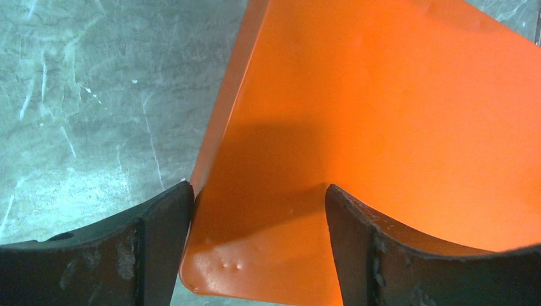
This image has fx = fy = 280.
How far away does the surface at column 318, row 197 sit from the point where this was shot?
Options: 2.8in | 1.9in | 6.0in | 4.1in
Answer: 6.0in
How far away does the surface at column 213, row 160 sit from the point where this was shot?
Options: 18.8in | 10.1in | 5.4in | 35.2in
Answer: 5.4in
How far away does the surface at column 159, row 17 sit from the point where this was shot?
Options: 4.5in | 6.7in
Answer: 6.7in
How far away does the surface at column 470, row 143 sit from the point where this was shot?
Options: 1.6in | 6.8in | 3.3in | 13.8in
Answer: 6.8in
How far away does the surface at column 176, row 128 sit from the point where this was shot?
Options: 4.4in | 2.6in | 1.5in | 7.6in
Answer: 7.6in
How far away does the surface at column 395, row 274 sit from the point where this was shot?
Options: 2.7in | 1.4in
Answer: 2.7in
